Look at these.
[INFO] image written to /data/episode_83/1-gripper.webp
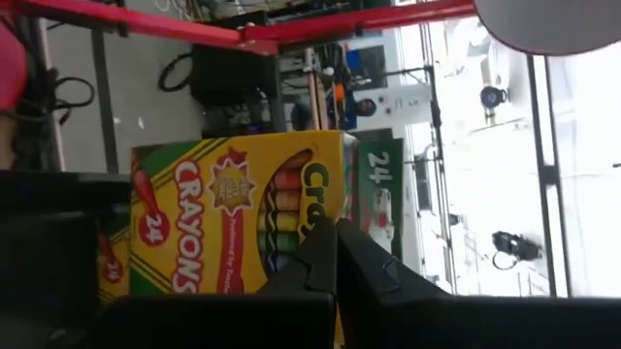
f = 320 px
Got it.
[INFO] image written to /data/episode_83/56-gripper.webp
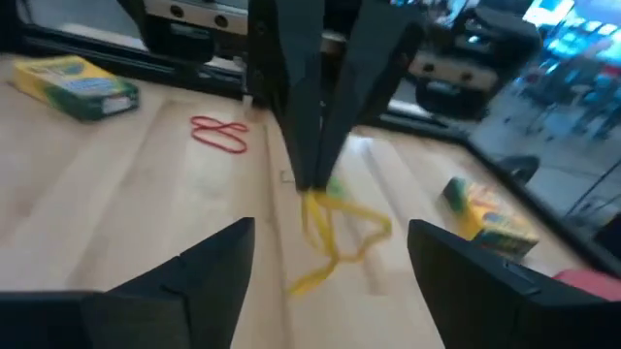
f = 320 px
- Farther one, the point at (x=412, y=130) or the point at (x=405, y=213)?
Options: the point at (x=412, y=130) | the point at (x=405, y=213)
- the point at (x=412, y=130)
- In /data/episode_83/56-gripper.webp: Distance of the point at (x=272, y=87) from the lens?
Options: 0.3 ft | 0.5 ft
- 0.5 ft
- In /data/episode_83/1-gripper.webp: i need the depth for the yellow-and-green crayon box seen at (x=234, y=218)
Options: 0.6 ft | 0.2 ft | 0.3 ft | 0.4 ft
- 0.4 ft
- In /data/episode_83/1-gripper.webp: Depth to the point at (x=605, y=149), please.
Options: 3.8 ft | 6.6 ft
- 6.6 ft
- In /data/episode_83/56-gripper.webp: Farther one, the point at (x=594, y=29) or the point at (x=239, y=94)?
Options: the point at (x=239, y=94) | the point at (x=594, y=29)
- the point at (x=594, y=29)
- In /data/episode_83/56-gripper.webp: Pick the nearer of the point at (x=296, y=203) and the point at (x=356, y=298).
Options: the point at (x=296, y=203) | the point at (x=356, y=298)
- the point at (x=356, y=298)
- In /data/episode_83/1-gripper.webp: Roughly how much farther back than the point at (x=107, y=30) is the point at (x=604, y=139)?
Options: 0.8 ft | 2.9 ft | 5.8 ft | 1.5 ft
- 5.8 ft
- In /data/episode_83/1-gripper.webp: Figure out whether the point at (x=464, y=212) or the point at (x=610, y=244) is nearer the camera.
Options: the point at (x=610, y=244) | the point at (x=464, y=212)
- the point at (x=610, y=244)
